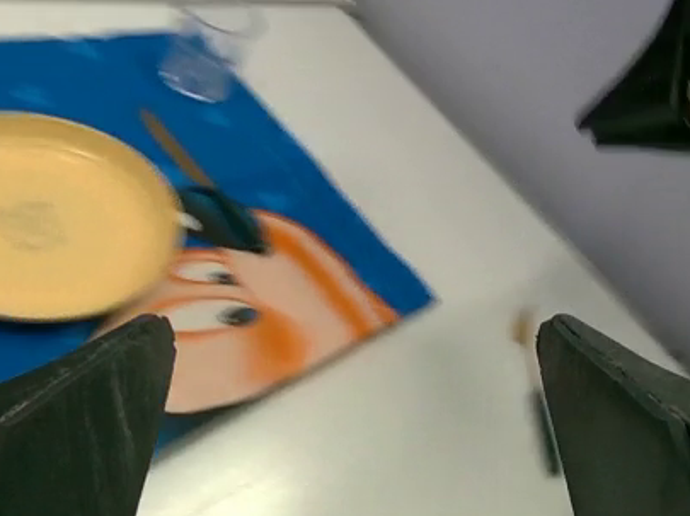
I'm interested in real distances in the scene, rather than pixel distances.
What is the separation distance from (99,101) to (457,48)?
516mm

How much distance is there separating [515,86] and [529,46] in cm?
5.3

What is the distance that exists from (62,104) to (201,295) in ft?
0.724

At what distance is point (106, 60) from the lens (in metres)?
0.654

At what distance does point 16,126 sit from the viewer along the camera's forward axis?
1.737 feet

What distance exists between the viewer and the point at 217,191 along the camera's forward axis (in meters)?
0.608

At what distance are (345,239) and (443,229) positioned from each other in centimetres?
14.0

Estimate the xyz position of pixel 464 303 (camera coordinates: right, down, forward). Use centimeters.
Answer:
(12.0, 4.6, 66.4)

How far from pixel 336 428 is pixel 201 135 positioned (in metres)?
0.312

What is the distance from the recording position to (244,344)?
0.512 meters

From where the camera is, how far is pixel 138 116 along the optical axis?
2.047ft

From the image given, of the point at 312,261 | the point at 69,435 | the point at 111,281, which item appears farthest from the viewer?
the point at 312,261

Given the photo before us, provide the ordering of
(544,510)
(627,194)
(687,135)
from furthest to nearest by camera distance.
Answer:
(627,194), (544,510), (687,135)

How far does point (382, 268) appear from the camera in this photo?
0.640 m

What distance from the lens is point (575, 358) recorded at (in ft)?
0.404

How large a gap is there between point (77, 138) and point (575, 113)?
1.935 ft

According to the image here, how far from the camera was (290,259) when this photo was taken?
23.42 inches

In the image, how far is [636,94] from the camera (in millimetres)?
443

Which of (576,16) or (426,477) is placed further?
(576,16)

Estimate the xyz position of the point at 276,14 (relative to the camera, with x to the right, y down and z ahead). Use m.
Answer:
(-0.088, -0.319, 0.873)

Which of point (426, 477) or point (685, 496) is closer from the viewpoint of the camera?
point (685, 496)

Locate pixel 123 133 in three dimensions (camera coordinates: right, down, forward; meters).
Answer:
(-0.196, -0.110, 0.600)

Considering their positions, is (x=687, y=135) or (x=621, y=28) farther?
(x=621, y=28)
